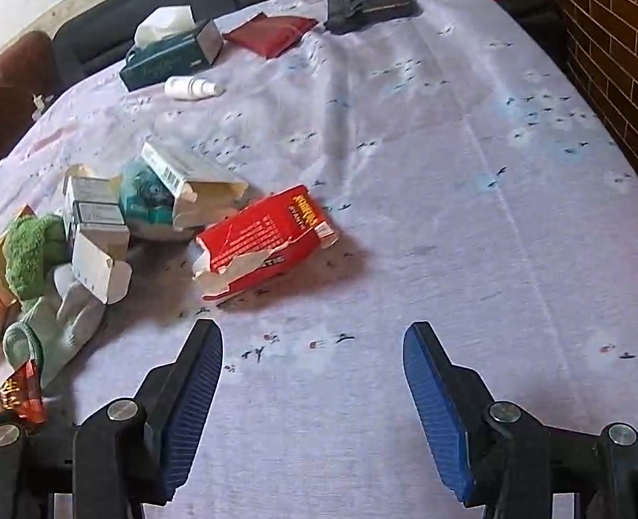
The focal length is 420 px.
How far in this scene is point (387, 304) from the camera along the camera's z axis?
0.697 ft

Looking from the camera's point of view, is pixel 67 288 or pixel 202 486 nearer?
pixel 202 486

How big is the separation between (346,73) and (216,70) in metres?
0.209

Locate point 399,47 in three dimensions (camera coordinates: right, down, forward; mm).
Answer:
(85, -218, 387)

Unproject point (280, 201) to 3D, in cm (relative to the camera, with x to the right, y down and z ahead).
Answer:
(-2.5, -3.7, 26.3)

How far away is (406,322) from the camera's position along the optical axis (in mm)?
203

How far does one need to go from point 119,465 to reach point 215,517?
5.30 inches

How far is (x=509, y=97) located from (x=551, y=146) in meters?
0.067

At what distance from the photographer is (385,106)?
1.068 ft

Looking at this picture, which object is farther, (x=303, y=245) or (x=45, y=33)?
(x=45, y=33)

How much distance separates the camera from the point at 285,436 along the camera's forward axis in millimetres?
184

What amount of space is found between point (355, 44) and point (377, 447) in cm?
40.8

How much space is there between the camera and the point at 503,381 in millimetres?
167

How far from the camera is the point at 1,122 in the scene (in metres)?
1.407

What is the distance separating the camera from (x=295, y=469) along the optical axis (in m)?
0.172

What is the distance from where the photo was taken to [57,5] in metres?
1.550

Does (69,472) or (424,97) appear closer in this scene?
(69,472)

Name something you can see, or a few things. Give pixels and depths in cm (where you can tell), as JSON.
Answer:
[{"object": "torn red carton", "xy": [265, 238]}, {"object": "dark green tissue box", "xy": [169, 54], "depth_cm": 50.5}, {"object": "white bottle", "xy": [193, 87], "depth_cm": 44.7}, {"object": "red pouch", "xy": [270, 33], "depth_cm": 48.5}, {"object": "lilac tablecloth", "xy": [454, 158], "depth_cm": 26.1}]
